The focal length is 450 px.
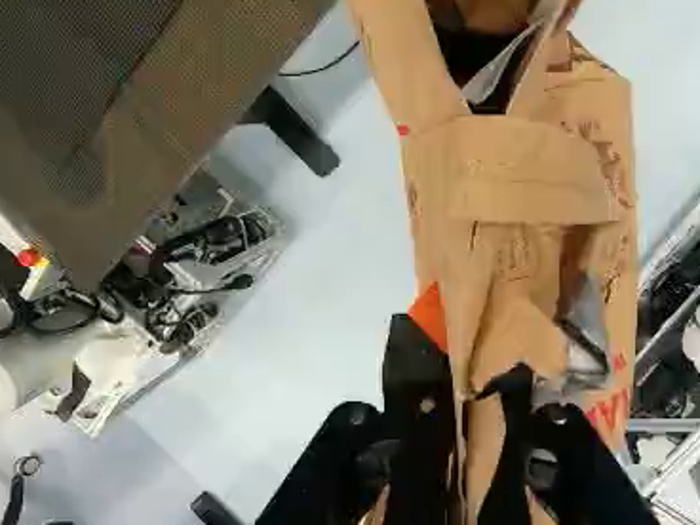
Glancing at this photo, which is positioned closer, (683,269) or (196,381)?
(683,269)

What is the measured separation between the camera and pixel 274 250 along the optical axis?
132.0 cm

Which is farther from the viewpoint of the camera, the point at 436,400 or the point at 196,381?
the point at 196,381

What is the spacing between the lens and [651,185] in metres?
0.924

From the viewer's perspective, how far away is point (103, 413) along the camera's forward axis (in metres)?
1.082

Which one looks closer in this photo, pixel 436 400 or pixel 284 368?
pixel 436 400

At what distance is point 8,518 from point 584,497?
2363 millimetres

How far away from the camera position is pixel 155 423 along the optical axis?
171.0cm

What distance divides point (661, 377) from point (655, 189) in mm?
467

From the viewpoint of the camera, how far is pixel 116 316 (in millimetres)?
946

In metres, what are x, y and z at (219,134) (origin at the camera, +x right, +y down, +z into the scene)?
(-0.142, -0.147, 0.549)

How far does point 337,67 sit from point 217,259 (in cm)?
53.0

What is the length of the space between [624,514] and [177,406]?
1710 millimetres

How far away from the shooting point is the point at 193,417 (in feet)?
5.388

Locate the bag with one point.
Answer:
(514, 177)

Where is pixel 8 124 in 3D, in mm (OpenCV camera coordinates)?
(-412, -174, 648)

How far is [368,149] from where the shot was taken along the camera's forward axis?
1.148 meters

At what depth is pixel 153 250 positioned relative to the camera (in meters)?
0.950
